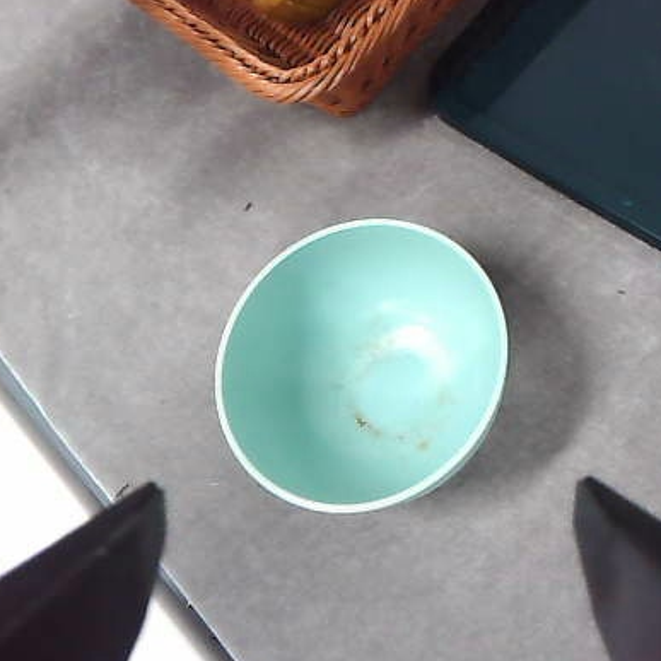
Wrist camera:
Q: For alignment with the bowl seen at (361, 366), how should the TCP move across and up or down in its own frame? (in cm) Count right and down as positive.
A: (-0.4, 7.6)
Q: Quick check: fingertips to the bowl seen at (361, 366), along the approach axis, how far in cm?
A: 22.0
